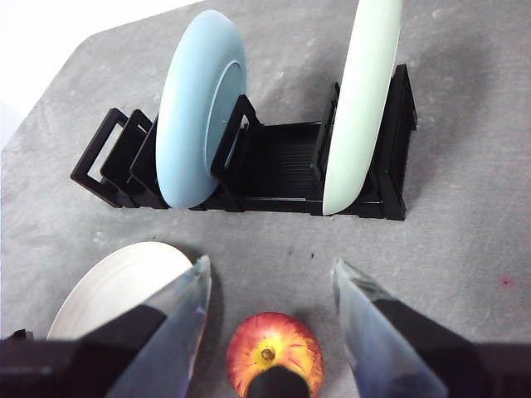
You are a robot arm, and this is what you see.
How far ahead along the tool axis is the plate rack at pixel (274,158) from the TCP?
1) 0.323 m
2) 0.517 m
1)

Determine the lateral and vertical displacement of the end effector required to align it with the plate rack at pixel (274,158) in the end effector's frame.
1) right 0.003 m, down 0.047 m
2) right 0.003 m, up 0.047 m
1)

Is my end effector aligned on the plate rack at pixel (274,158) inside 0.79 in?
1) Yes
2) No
2)

